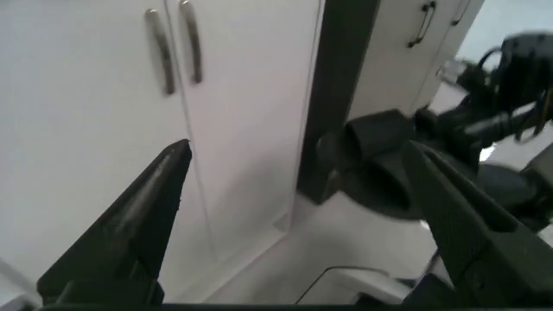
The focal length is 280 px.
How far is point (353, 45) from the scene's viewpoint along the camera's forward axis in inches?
25.36

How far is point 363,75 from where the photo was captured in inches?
27.87

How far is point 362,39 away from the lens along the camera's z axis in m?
0.628
